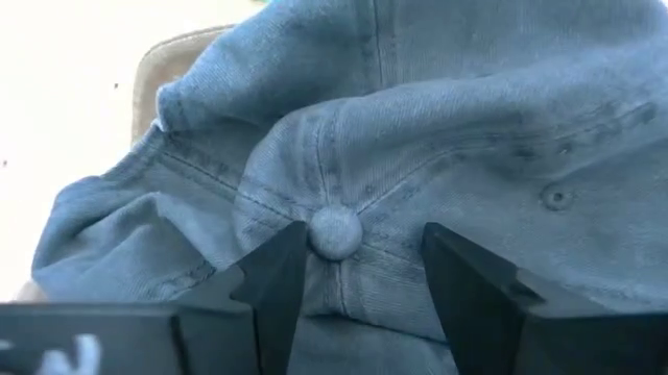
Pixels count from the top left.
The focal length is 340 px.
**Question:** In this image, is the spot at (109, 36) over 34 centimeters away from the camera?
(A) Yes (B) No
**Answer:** (B) No

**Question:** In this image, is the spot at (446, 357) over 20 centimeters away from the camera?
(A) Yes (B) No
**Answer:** (B) No

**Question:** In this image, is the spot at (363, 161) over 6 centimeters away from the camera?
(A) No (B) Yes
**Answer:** (B) Yes

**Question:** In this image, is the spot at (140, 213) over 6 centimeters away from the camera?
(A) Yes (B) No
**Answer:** (A) Yes

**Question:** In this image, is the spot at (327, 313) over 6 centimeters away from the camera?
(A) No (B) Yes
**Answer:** (B) Yes

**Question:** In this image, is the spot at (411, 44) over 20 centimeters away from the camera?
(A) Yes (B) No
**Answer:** (B) No

